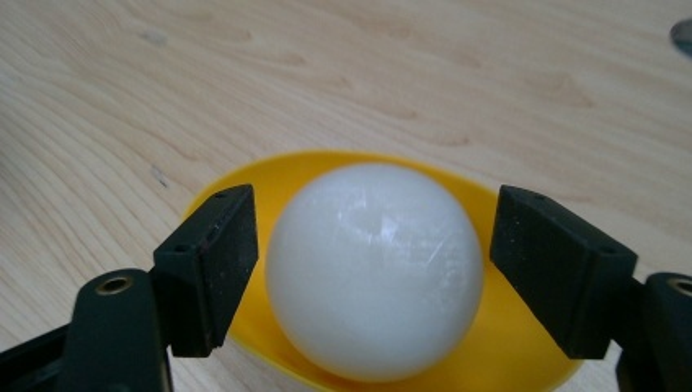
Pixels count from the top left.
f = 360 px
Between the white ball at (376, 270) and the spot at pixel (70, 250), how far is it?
Approximately 7.0 inches.
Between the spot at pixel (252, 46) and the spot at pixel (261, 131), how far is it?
Approximately 3.1 inches.
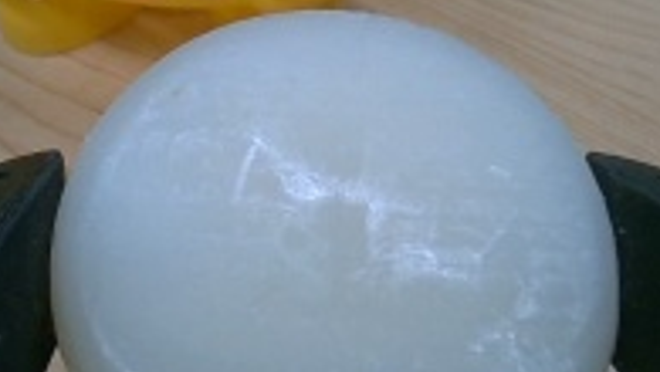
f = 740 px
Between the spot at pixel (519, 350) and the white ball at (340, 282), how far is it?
Approximately 0.8 inches.
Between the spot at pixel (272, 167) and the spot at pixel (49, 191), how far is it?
Approximately 1.2 inches.
